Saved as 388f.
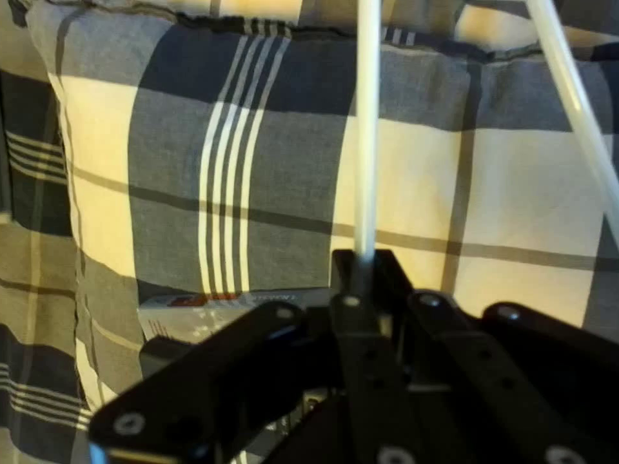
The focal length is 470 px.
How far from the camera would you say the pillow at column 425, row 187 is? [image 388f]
Around 305 millimeters.

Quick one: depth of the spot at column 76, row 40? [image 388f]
Around 348 millimeters.

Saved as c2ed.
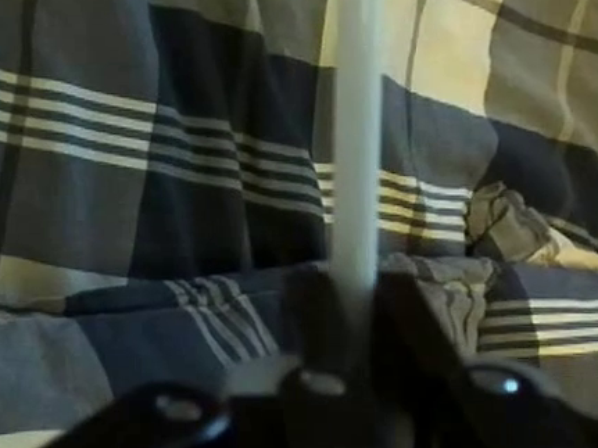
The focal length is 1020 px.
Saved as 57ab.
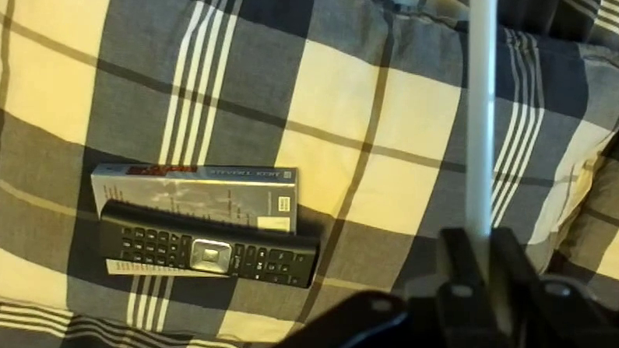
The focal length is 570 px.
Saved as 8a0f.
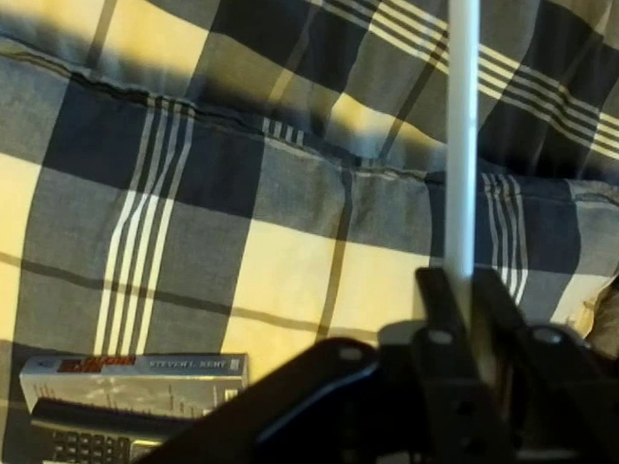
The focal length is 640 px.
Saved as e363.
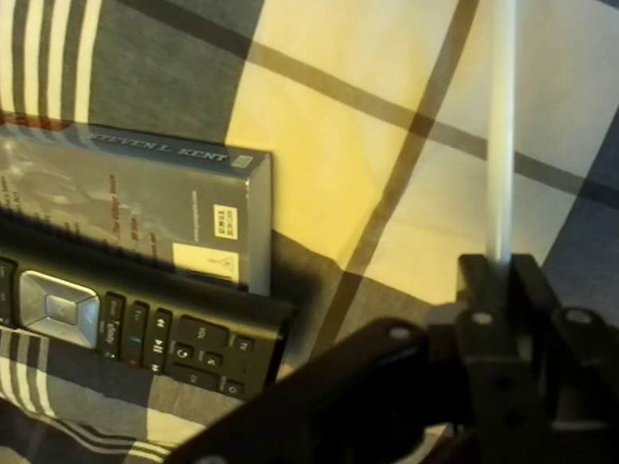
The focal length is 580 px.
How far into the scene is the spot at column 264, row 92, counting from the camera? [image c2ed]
Around 617 millimeters.

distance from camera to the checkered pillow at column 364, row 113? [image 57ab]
Around 521 millimeters.

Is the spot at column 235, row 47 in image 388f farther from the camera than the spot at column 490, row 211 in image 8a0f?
No.

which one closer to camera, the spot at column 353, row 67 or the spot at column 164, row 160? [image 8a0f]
The spot at column 164, row 160.

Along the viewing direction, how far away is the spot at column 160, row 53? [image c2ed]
Around 577 millimeters.

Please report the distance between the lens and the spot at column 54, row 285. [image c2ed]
Around 536 millimeters.

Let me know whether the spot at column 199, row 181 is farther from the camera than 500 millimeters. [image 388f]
No.

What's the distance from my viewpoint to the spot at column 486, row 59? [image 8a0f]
Around 591 millimeters.

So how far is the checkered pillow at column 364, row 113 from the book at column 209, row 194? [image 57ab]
Around 156 millimeters.

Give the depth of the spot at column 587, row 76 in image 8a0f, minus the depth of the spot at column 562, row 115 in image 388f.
323 millimeters.

